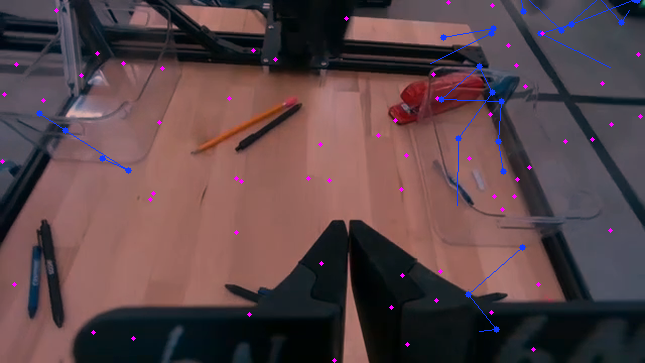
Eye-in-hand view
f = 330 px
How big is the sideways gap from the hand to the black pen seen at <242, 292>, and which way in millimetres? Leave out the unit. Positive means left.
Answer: 105
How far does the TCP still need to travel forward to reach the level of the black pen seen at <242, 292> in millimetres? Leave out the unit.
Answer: 221
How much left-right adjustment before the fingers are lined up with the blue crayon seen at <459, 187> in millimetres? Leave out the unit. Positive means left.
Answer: -198
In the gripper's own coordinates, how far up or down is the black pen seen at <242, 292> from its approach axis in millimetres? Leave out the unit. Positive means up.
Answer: -206
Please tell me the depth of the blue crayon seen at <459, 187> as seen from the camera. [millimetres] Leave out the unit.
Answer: 499
